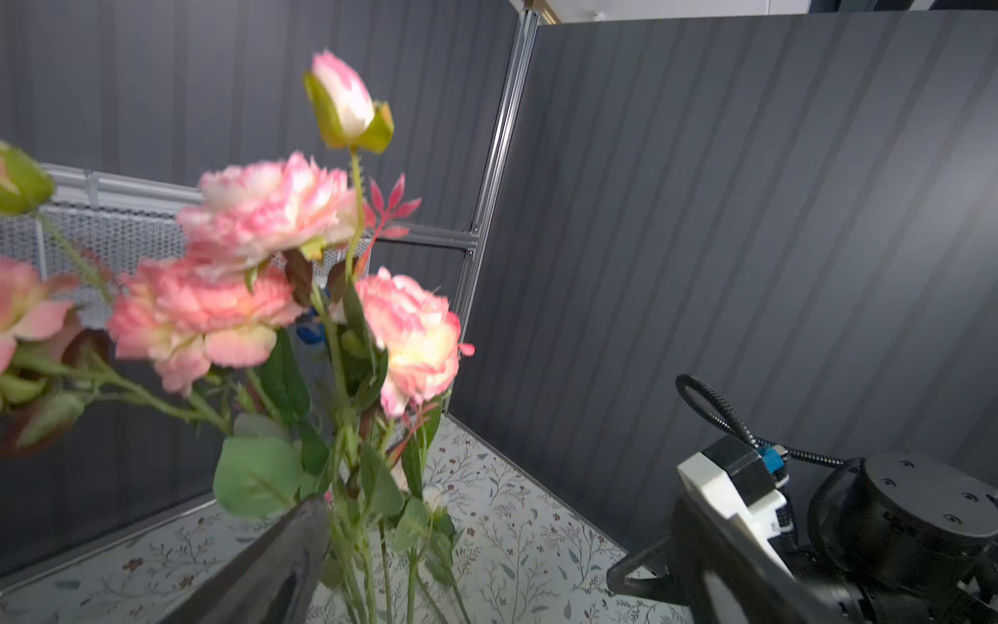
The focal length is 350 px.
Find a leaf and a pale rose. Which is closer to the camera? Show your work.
Leaf: at (258, 471), depth ≈ 17.5 cm
Pale rose: at (188, 321), depth ≈ 14.9 cm
Comparison: 14.9 < 17.5
Closer to the camera: pale rose
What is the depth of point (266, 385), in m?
0.184
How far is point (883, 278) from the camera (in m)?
0.520
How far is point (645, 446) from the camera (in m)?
0.732
